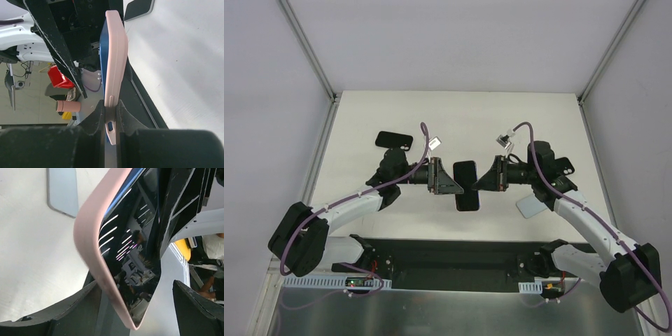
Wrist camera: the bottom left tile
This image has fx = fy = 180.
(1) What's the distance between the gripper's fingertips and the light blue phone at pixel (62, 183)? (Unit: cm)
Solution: around 34.8 cm
